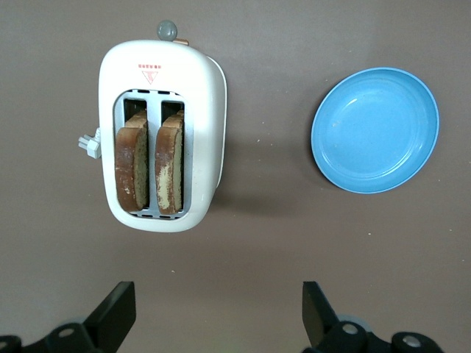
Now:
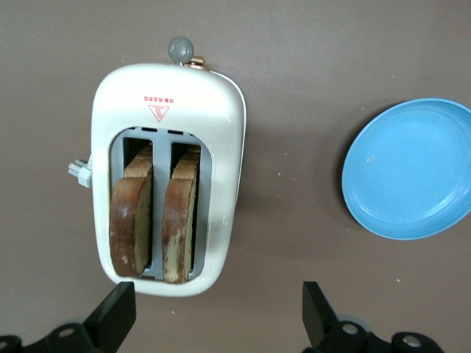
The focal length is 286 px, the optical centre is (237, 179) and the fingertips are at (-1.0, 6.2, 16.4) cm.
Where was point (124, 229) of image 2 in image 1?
[125, 165]
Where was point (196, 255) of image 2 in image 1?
[185, 196]
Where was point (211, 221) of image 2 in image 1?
[195, 165]
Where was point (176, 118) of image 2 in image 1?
[163, 81]
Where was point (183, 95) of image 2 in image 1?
[168, 63]
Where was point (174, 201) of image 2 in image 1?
[163, 140]
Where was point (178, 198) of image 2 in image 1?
[166, 138]
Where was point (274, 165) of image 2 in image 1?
[254, 132]
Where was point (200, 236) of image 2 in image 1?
[187, 180]
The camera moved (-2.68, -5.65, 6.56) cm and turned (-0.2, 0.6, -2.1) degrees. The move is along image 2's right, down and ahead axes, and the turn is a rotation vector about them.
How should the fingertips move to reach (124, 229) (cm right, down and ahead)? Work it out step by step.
Match in image 1: (125, 165)
Lens distortion: small
Corrected for the turn = (125, 165) rotated by (0.2, -0.6, 2.1) degrees = (122, 160)
Parallax in y = 160 - 229 = -69 px
Pixels from centre = 160 - 179 = -19 px
Depth = (focal length * move down - pixels from centre * move ahead) / parallax = (286 * (-5.65) - (-19) * 6.56) / (-69) = (-1615.9 - (-124.64)) / (-69) = -1491.26 / (-69) = 21.6 cm
Right of the camera = (x - centre x) * depth / focal length = (124 - 237) * 21.6 / 286 = -8.5 cm
Down from the camera = (y - centre y) * depth / focal length = (229 - 179) * 21.6 / 286 = 3.8 cm
Offset = (right, down, depth) - fingertips = (-8.5, 3.8, 21.6) - (-1.0, 6.2, 16.4) = (-7.5, -2.4, 5.2) cm
Would closing now pinch that exact spot? no
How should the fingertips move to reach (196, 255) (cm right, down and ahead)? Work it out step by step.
Match in image 1: (185, 196)
Lens distortion: small
Corrected for the turn = (185, 196) rotated by (0.2, -0.6, 2.1) degrees = (181, 193)
Parallax in y = 193 - 255 = -62 px
Pixels from centre = 193 - 179 = 14 px
Depth = (focal length * move down - pixels from centre * move ahead) / parallax = (286 * (-5.65) - 14 * 6.56) / (-62) = (-1615.9 - 91.84) / (-62) = -1707.74 / (-62) = 27.5 cm
Right of the camera = (x - centre x) * depth / focal length = (196 - 237) * 27.5 / 286 = -3.9 cm
Down from the camera = (y - centre y) * depth / focal length = (255 - 179) * 27.5 / 286 = 7.3 cm
Offset = (right, down, depth) - fingertips = (-3.9, 7.3, 27.5) - (-1.0, 6.2, 16.4) = (-2.9, 1.1, 11.1) cm
Would closing now pinch that exact spot? no
